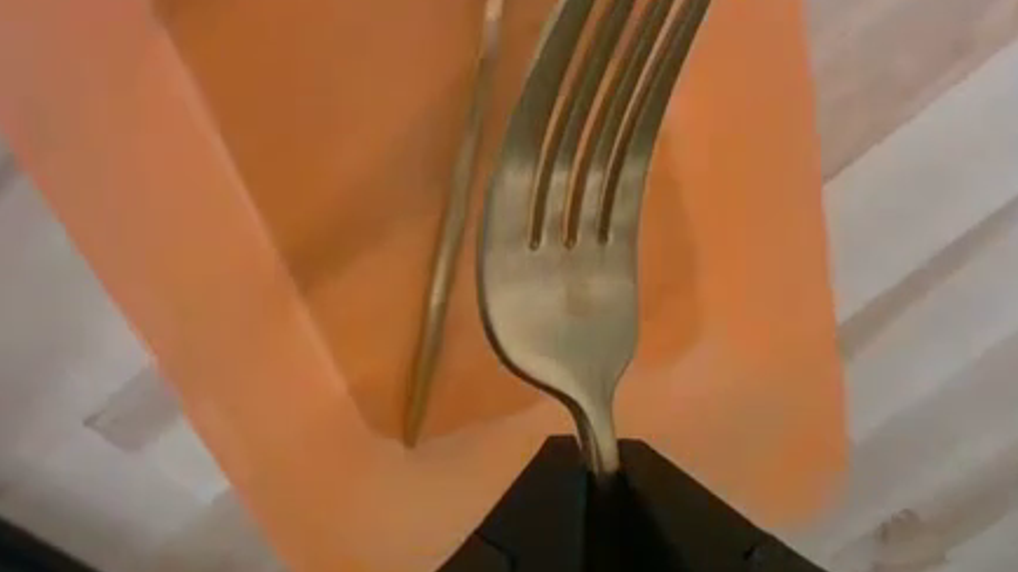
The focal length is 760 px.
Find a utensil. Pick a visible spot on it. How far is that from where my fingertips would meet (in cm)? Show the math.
Where the fingertips would meet: pixel (597, 470), depth ≈ 11.0 cm
Utensil: pixel (559, 235), depth ≈ 10.0 cm
Forward = object depth − fingertip depth = 10.0 − 11.0 = -1.0 cm
Right of the fingertips ≈ -0.6 cm
Down from the fingertips ≈ -3.2 cm
Total distance = √(forward² + right² + down²) = √((-1.0)² + (-0.6)² + (-3.2)²) = 3.4 cm
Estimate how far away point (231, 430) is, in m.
0.22
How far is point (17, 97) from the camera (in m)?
0.17
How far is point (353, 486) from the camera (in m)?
0.24
